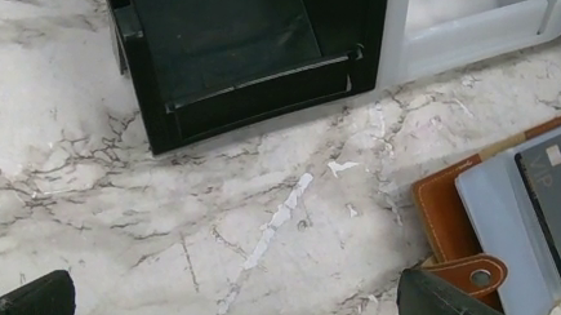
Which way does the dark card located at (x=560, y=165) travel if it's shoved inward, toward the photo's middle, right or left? Left
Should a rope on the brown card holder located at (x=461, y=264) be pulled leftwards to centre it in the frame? Yes
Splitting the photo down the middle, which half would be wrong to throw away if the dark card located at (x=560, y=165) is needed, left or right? Right
